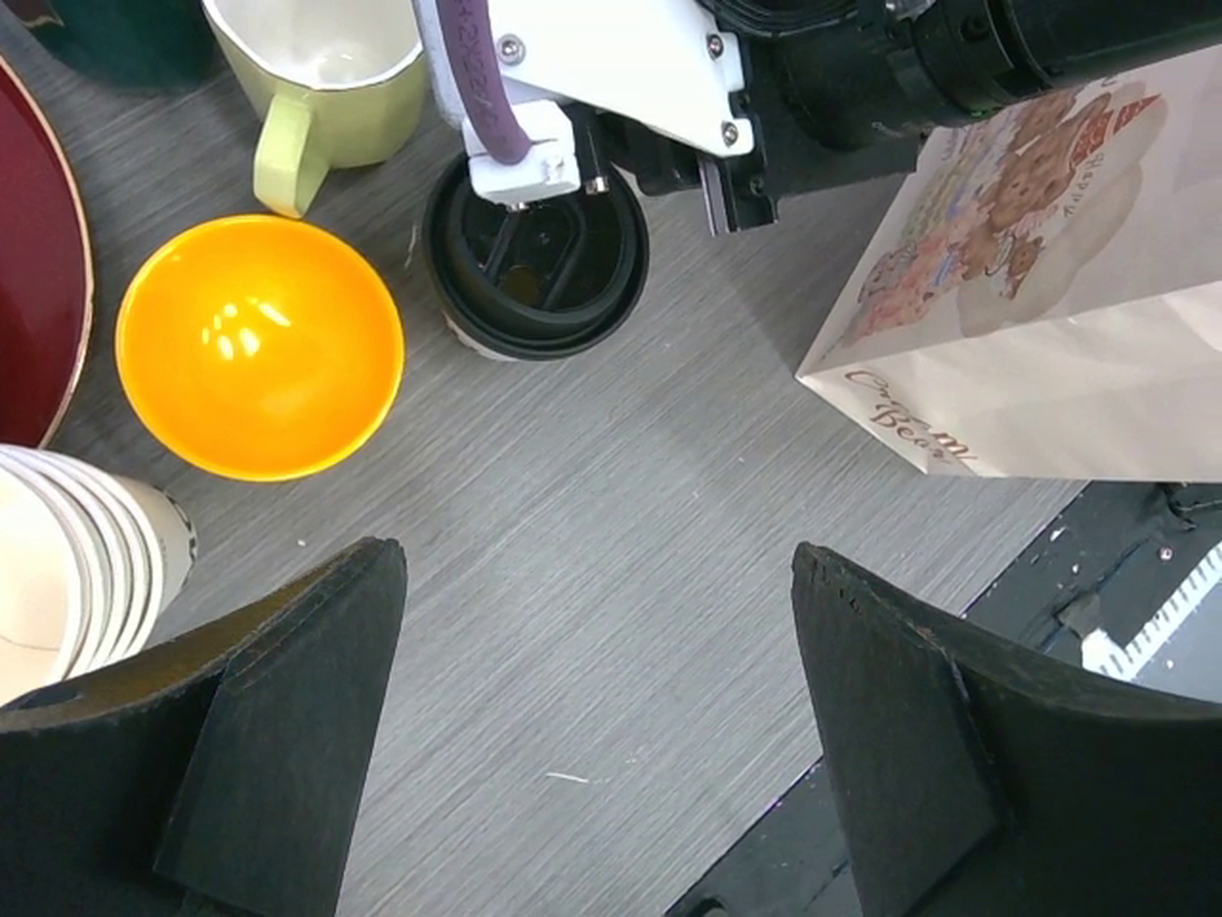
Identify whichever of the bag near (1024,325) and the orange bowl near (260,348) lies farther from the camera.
the orange bowl

